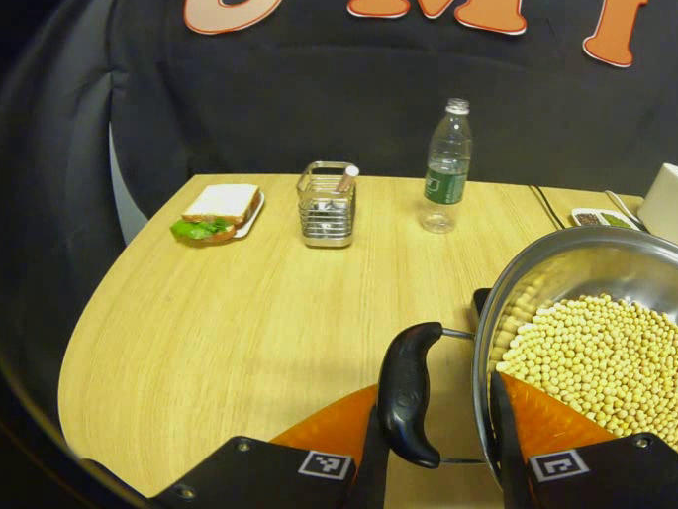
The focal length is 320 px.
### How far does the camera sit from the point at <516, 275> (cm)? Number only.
16.2

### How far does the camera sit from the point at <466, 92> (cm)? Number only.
53.5

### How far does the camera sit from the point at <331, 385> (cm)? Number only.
29.1

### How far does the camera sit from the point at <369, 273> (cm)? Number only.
41.7

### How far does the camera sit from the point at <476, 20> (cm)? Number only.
41.6

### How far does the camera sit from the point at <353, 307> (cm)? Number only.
37.3

